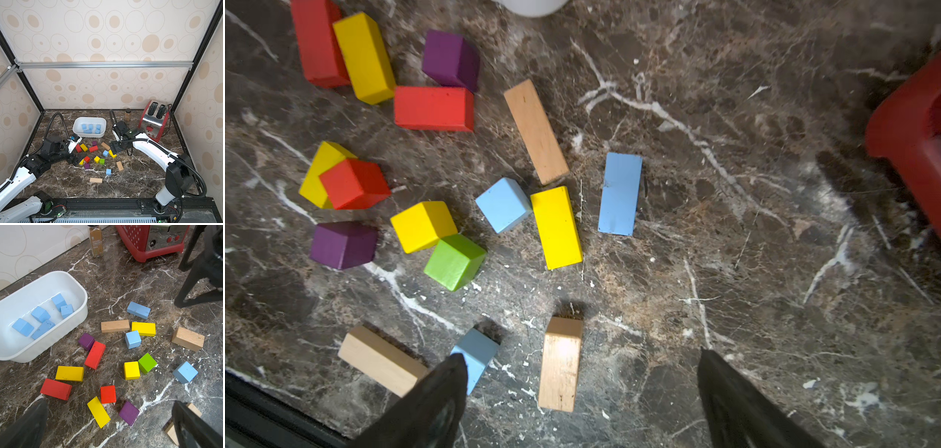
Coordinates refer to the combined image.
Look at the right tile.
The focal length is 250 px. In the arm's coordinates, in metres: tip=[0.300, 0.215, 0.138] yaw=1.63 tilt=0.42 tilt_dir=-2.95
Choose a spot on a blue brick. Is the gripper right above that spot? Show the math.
Blue brick: at (620, 194)
Going straight down, the gripper lands at: (591, 276)
Gap right in the image: about 0.023 m
Gap up in the image: about 0.067 m
Image right, in the arm's axes = (cos(yaw), sin(yaw)) = (cos(1.63), sin(1.63)) = (-0.059, 0.998)
Image up, in the arm's axes = (-sin(yaw), cos(yaw)) = (-0.998, -0.059)
Move = gap right * image right + gap up * image up = 0.023 * (-0.059, 0.998) + 0.067 * (-0.998, -0.059) = (-0.068, 0.019) m
New position = tip + move = (0.300, 0.215) + (-0.068, 0.019) = (0.232, 0.234) m
Length of the move = sqrt((-0.068)^2 + 0.019^2) = 0.071 m
Lined up (within 0.02 m)? 0.071 >= 0.02, so no
